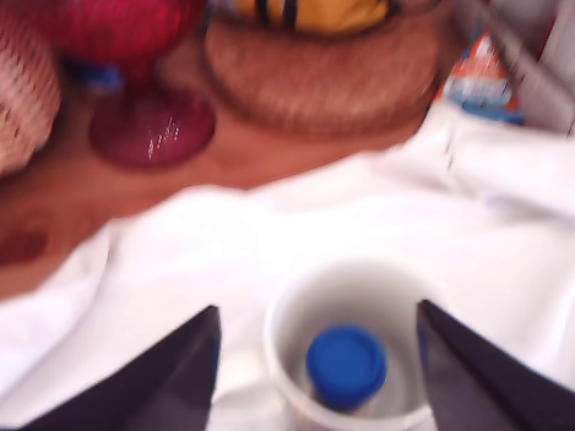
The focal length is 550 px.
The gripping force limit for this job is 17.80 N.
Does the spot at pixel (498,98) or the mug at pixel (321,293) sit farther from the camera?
the spot at pixel (498,98)

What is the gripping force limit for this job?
The gripping force limit is 17.80 N.

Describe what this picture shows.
A blurry view from a gripper shows its dark fingers on either side of a white cup with a blue object inside, over a white cloth, with a red glass piece and woven items on a wooden surface behind.

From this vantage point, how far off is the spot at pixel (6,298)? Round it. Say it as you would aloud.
thirty-three centimetres

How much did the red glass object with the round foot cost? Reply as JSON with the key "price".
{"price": "can't tell from the photo"}

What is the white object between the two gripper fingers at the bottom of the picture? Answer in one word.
Cup

